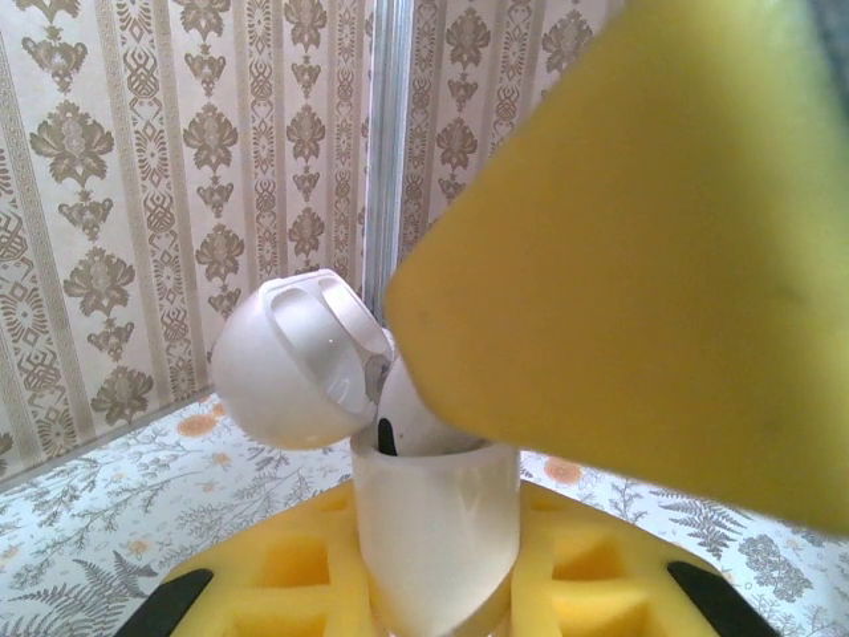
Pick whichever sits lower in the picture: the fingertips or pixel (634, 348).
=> The fingertips are lower in the picture.
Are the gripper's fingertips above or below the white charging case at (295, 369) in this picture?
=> The gripper's fingertips appear below the white charging case at (295, 369) in the picture.
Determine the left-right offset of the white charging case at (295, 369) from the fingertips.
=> My estimate is 0.6 inches left.
